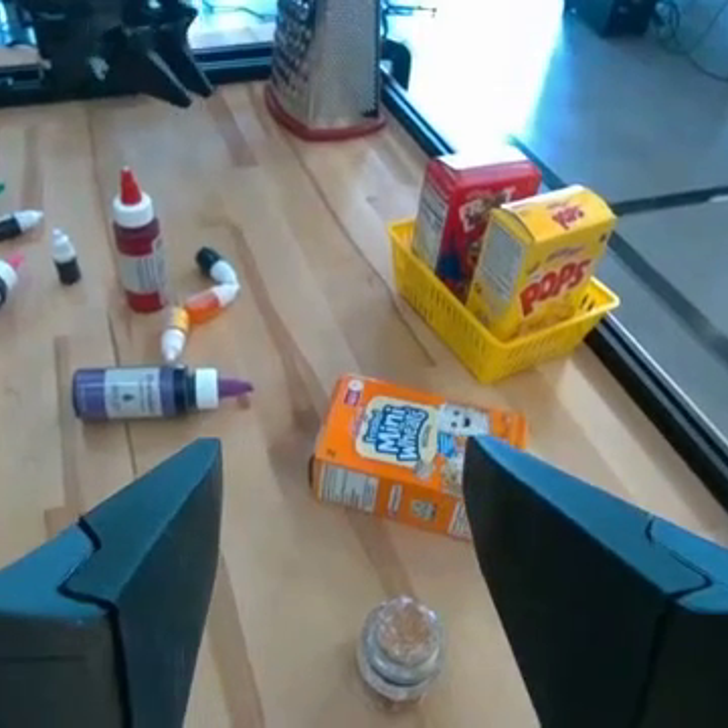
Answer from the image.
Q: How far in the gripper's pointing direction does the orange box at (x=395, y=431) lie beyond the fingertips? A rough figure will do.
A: 27 cm
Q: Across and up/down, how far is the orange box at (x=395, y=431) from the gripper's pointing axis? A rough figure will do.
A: 5 cm right / 13 cm down
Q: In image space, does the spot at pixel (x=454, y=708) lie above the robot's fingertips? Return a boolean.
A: False
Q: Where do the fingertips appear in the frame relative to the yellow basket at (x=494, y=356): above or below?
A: Below
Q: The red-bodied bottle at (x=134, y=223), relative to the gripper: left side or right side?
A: Left
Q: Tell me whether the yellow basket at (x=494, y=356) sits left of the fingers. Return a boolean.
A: False
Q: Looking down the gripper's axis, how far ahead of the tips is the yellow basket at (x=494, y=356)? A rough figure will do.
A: 33 cm
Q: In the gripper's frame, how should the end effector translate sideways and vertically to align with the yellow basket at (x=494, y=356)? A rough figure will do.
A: 13 cm right / 11 cm down
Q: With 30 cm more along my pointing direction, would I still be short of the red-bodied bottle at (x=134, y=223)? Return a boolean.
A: True
